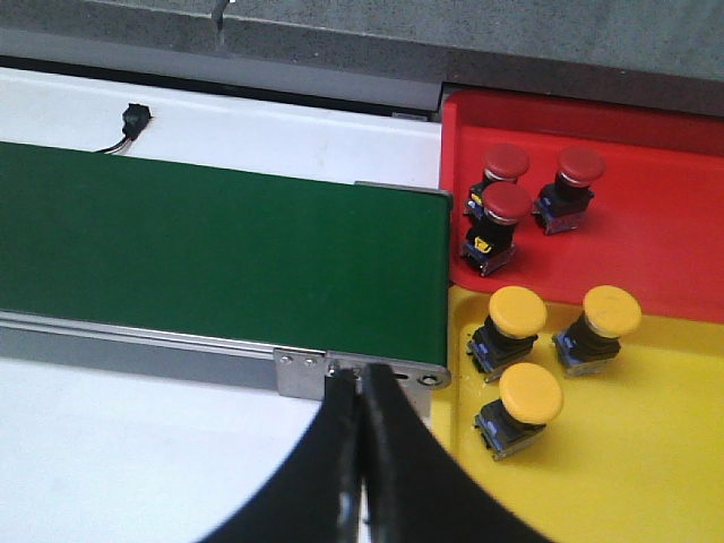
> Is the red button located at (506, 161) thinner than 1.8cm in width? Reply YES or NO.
NO
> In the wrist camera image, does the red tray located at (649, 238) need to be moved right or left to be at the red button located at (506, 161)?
left
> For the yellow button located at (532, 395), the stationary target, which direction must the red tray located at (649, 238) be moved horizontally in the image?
left
